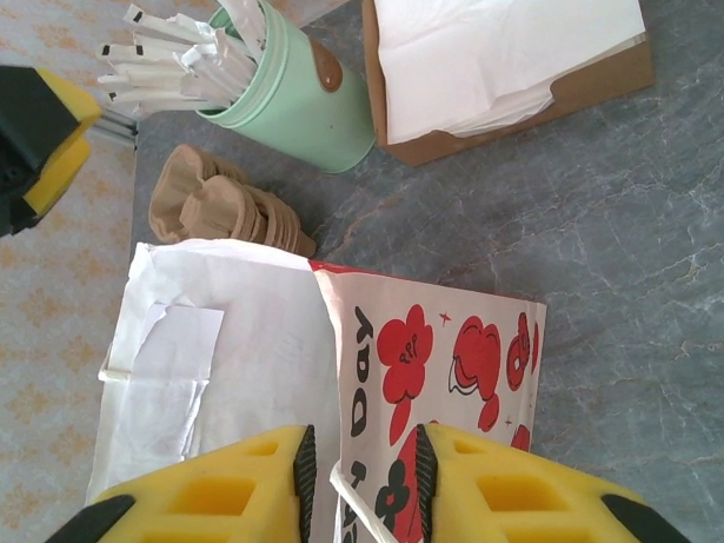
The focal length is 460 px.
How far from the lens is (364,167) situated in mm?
478

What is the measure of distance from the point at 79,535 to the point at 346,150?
17.06 inches

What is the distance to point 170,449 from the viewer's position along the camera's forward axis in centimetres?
24.1

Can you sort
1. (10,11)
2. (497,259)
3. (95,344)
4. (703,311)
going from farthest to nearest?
(95,344) > (10,11) > (497,259) > (703,311)

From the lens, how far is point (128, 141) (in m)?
0.84

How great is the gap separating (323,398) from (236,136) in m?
0.42

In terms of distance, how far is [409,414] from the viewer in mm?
189

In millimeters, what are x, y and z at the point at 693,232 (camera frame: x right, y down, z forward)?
(221, -26, 303)

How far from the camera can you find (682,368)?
298 mm

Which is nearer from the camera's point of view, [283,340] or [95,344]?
[283,340]

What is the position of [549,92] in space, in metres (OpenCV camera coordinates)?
(0.134, -0.129, 0.328)

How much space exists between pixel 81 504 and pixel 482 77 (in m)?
0.83

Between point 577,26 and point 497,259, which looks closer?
point 577,26

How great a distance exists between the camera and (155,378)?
22.7 cm

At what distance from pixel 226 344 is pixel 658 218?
0.978 feet

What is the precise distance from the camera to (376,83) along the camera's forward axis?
0.41 metres

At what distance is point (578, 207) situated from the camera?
348mm
